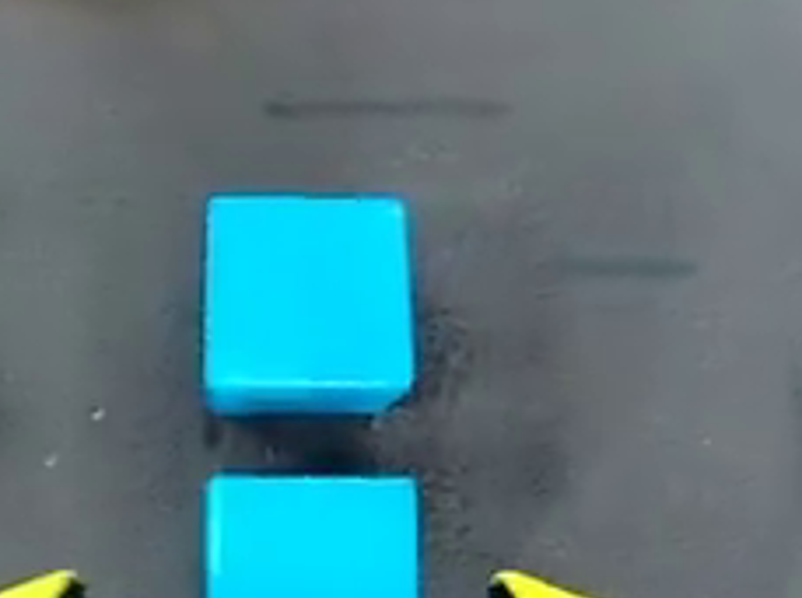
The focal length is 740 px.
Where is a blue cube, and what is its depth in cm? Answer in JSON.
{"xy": [309, 582], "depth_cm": 9.8}
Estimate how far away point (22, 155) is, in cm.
14.3
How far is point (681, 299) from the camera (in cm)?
14.7
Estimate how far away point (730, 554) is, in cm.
13.3
